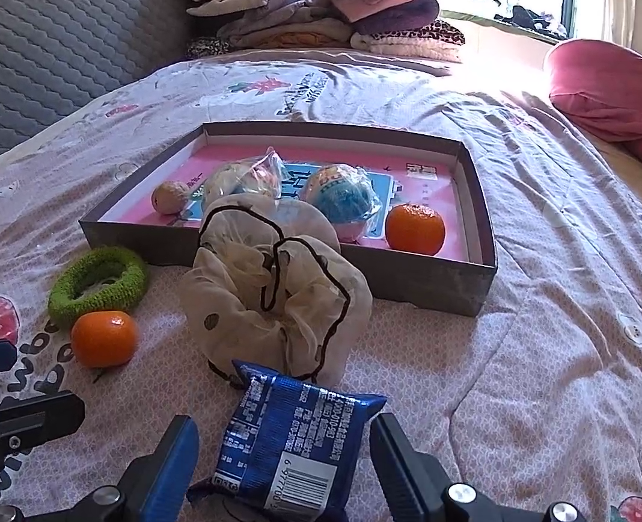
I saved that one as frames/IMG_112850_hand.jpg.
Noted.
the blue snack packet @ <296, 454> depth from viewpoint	123 millimeters
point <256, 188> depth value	241 millimeters
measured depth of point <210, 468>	136 millimeters
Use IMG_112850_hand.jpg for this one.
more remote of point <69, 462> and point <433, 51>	Point <433, 51>
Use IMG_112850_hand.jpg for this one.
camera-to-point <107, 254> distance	234 millimeters
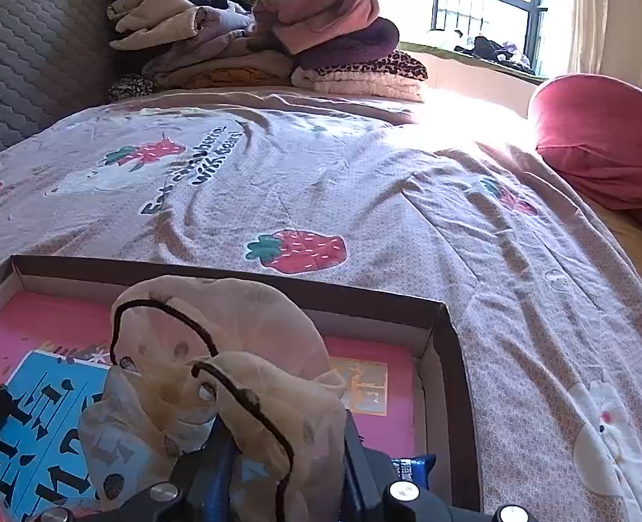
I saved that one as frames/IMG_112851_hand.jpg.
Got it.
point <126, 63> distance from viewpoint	995 millimeters
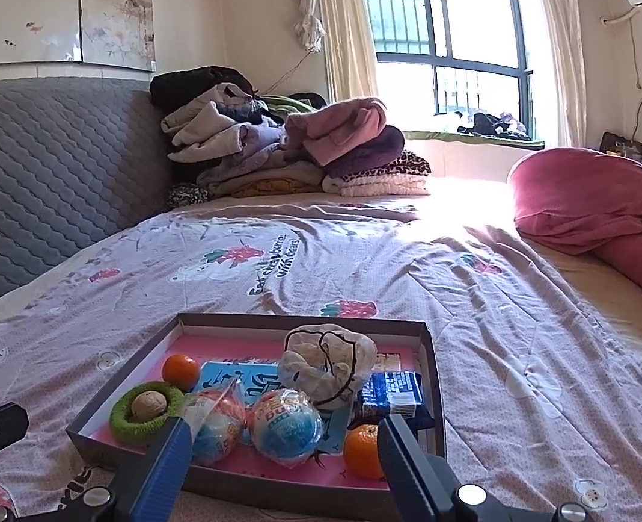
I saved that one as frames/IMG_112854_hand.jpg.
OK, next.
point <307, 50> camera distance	2476 millimeters
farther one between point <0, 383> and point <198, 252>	Point <198, 252>
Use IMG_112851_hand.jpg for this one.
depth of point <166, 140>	473 millimeters
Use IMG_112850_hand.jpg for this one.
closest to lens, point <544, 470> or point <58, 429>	Point <58, 429>
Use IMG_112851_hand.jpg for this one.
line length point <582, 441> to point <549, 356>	64 millimeters
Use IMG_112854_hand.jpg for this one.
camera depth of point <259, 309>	501 millimeters
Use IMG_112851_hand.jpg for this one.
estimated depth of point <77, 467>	116 millimeters
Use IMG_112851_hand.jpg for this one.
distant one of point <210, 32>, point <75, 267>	Point <210, 32>
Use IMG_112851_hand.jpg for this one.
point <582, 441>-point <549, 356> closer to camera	Point <582, 441>
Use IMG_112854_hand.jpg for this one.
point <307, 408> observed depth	248 millimeters
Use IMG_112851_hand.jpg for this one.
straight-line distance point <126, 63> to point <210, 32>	317 millimeters
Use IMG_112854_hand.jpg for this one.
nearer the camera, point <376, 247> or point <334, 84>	Point <376, 247>
